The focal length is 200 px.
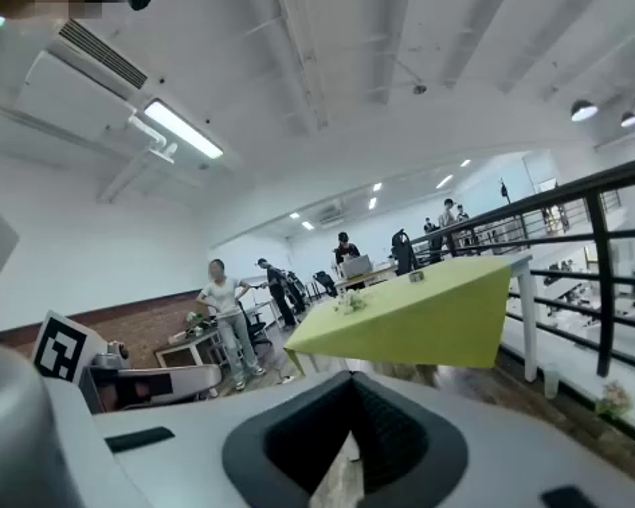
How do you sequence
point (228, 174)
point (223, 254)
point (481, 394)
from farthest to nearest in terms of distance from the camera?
point (223, 254), point (228, 174), point (481, 394)

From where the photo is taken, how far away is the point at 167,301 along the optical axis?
2.790 metres

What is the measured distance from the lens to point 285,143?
348.7 cm

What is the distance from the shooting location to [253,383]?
2238 millimetres

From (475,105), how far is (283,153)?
386.0 centimetres

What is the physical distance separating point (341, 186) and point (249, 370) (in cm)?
316.6

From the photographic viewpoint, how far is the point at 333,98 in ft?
9.447

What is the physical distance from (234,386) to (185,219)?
300.3 centimetres

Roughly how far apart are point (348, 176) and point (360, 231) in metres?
2.868

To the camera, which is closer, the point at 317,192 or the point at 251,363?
the point at 251,363

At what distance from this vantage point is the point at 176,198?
11.317ft

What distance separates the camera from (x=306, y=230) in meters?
6.184

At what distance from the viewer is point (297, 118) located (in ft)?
10.048

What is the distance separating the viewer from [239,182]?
365.2 centimetres

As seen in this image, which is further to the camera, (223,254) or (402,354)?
(223,254)

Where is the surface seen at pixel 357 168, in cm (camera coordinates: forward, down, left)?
(326.4, -143.8, -64.1)

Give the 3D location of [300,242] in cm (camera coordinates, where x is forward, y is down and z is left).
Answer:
(625.4, -35.0, 53.5)

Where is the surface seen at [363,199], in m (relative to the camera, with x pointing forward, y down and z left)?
(5.759, -1.601, -1.294)

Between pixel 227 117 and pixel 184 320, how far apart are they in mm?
3088

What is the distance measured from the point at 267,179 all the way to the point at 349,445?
374.3 cm

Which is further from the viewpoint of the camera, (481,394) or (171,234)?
(171,234)

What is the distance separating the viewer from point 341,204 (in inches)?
231.89

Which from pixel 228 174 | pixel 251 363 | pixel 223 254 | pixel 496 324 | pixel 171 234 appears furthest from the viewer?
pixel 223 254
